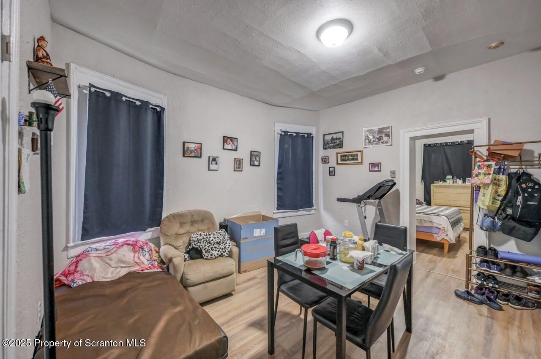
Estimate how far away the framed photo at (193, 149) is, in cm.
310.9
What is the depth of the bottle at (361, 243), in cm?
180.0
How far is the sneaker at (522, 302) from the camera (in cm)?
231.5
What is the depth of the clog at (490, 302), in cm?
232.8
